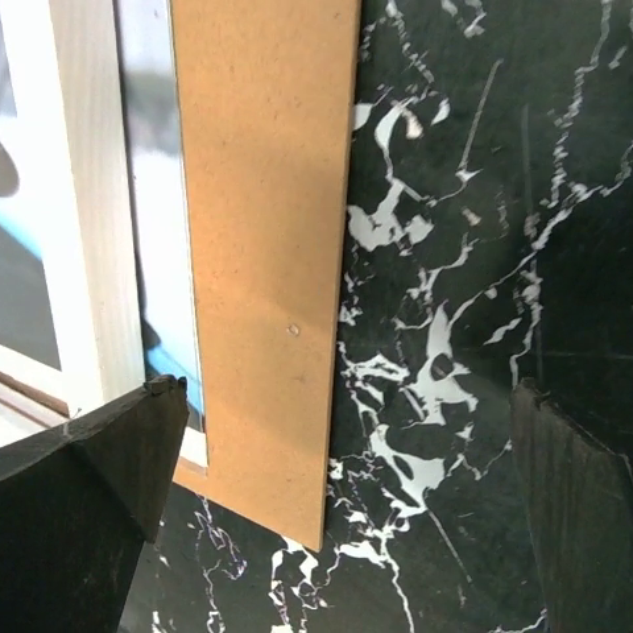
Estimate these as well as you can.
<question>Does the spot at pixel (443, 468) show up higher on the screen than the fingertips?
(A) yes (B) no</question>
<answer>(B) no</answer>
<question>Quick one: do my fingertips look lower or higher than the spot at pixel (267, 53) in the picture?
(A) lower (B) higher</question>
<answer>(A) lower</answer>
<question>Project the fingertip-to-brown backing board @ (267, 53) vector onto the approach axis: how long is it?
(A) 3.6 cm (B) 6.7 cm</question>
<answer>(B) 6.7 cm</answer>
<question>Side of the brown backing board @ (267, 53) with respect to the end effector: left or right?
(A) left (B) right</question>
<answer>(A) left</answer>
